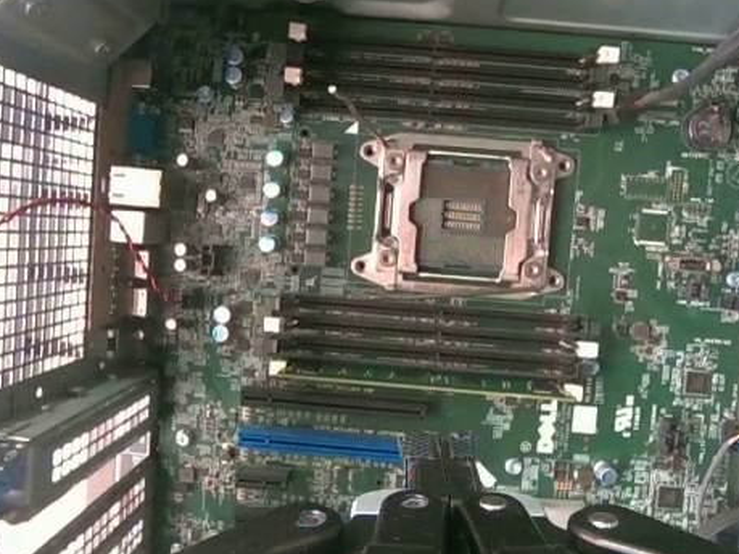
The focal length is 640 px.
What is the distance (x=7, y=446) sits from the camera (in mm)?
216

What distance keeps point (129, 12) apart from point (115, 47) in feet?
0.054

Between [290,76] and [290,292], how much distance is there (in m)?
0.102

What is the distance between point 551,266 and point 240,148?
163 mm

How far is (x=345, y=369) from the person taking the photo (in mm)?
315

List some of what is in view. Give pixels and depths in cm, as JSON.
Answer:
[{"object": "socket", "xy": [458, 214], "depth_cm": 30.5}, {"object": "narrow pale-edged stick", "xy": [429, 385], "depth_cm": 31.3}]

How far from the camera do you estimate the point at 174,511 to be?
12.91 inches

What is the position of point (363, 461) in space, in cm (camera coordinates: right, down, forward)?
(-0.3, 9.2, 31.9)

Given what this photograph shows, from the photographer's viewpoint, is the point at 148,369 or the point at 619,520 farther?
the point at 148,369

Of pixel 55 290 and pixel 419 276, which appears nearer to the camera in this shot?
pixel 55 290

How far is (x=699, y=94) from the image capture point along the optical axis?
295mm

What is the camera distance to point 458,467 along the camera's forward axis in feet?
0.449

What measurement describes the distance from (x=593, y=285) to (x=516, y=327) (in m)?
0.043

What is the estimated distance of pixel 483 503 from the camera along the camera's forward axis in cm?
11.1

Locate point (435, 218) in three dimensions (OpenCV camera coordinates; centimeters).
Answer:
(3.2, -2.8, 30.5)

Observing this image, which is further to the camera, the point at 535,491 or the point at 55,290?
the point at 535,491

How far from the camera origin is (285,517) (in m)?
0.101

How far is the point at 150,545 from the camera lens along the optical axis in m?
0.328
